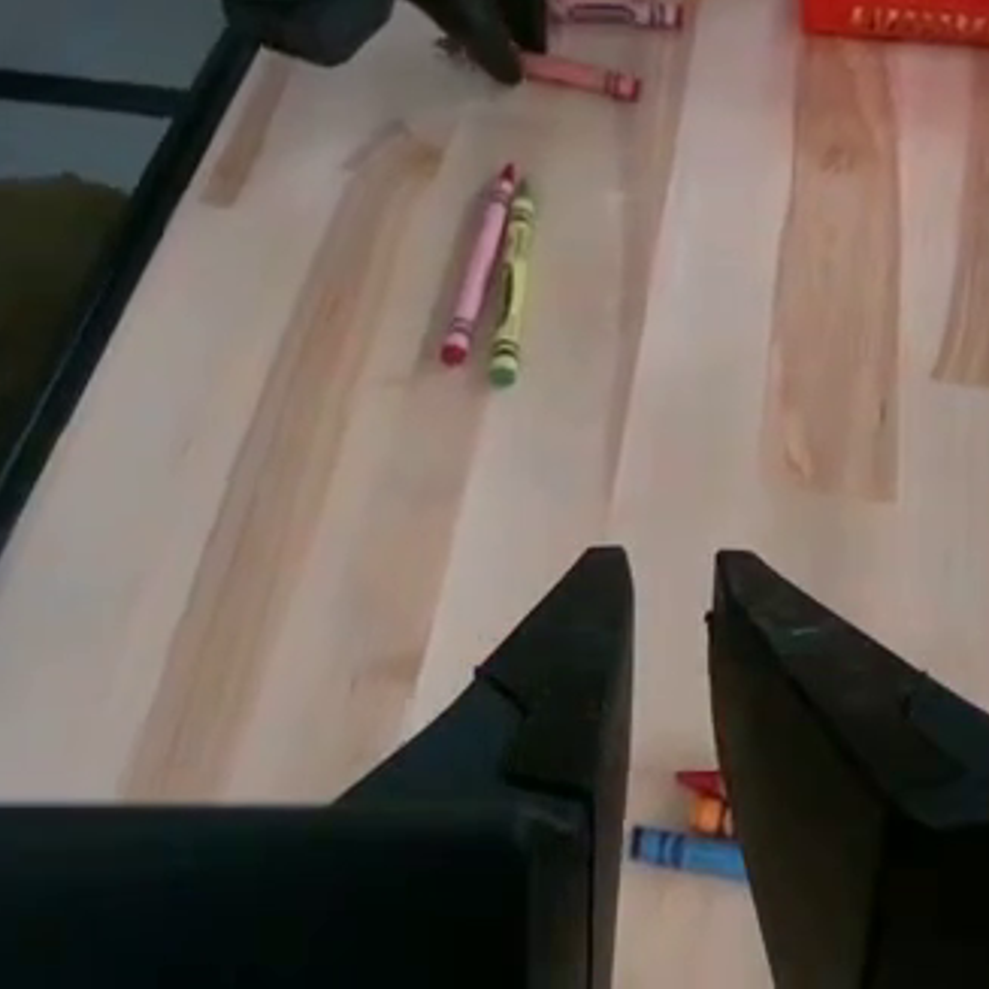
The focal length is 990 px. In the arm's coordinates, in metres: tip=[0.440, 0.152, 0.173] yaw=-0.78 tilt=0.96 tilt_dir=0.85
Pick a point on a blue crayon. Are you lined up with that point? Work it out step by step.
Blue crayon: at (663, 848)
Spot straight below the gripper: (687, 884)
Gap right in the picture ≈ -0.006 m
Gap up in the picture ≈ 0.007 m
Picture right, in the arm's axes = (cos(yaw), sin(yaw)) = (cos(-0.78), sin(-0.78)) = (0.711, -0.703)
Picture up, in the arm's axes = (-sin(yaw), cos(yaw)) = (0.703, 0.711)
Move = gap right × picture right + gap up × picture up = -0.006 × (0.711, -0.703) + 0.007 × (0.703, 0.711) = (0.001, 0.009) m
Goal = tip + move = (0.440, 0.152) + (0.001, 0.009) = (0.441, 0.161) m
Length of the move = √(0.001² + 0.009²) = 0.009 m
Lined up (within 0.02 m)? 0.009 < 0.02, so yes
